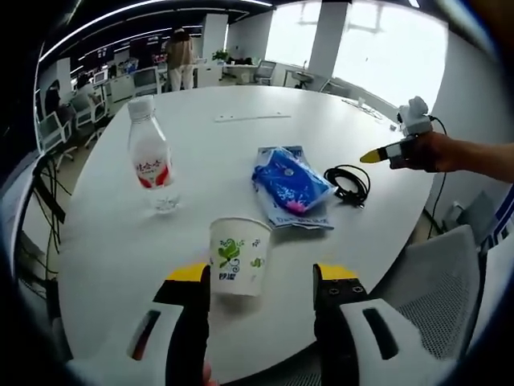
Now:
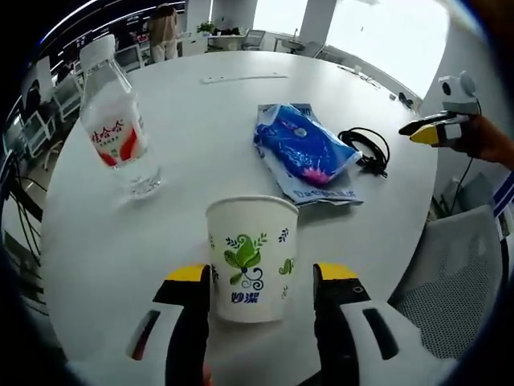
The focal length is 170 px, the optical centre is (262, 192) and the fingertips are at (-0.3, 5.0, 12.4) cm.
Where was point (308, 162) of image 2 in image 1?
[291, 196]
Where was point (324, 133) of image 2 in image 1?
[307, 173]
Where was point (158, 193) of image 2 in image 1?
[177, 211]
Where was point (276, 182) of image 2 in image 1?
[264, 210]
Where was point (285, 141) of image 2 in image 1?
[275, 180]
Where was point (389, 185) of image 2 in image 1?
[365, 214]
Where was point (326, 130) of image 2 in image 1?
[311, 170]
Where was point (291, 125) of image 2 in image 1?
[282, 166]
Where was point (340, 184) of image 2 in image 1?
[317, 213]
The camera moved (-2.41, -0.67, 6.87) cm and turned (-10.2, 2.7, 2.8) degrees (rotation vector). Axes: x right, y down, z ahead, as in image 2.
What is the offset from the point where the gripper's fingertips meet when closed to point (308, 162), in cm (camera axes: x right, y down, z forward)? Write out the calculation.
In image 1: (291, 196)
Lens distortion: too large to triangulate
Depth by eye ≈ 20.4 cm
Right of the camera ≈ 5.8 cm
Down from the camera ≈ -3.7 cm
From the fingertips = (right, down, depth) - fingertips = (5.8, -3.7, 20.4) - (-0.3, 5.0, 12.4) = (6.1, -8.7, 8.0) cm
Between the fingers? no
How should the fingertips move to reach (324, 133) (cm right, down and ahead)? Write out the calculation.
In image 1: (307, 173)
Lens distortion: too large to triangulate
Depth by eye ≈ 21.1 cm
Right of the camera ≈ 8.6 cm
Down from the camera ≈ -7.9 cm
From the fingertips = (right, down, depth) - fingertips = (8.6, -7.9, 21.1) - (-0.3, 5.0, 12.4) = (8.9, -12.9, 8.7) cm
Between the fingers? no
